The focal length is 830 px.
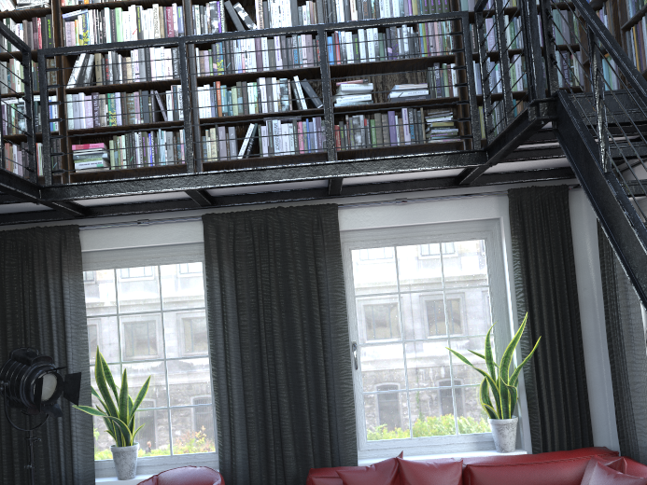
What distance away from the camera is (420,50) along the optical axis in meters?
5.60

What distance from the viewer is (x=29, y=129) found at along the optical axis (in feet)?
15.7

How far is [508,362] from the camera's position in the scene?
217 inches

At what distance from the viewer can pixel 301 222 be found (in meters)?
5.66

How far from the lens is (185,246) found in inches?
231

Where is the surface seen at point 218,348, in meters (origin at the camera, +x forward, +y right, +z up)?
(5.61, -0.71, -0.72)

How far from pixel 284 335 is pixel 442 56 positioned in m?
2.15

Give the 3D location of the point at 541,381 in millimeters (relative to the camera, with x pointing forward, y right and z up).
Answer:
(5546, 1445, -926)

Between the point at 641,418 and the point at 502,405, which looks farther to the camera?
the point at 502,405

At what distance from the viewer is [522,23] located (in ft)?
12.7

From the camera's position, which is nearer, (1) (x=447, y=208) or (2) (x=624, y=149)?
(2) (x=624, y=149)

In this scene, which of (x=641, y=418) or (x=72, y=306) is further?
(x=72, y=306)

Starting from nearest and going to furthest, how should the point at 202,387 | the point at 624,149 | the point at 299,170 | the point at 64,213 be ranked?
the point at 624,149 → the point at 299,170 → the point at 64,213 → the point at 202,387

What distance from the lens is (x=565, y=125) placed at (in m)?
3.63

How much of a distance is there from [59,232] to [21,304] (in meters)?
0.55

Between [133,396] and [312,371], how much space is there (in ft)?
4.31

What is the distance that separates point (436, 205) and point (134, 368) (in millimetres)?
2419

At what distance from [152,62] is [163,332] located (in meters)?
1.88

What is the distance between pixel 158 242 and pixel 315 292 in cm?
116

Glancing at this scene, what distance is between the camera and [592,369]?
18.7 ft

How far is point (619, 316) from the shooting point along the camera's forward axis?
519 cm

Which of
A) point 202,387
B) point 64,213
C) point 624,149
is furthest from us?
point 202,387

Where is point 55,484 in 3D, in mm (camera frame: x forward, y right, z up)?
(5494, -1811, -1638)
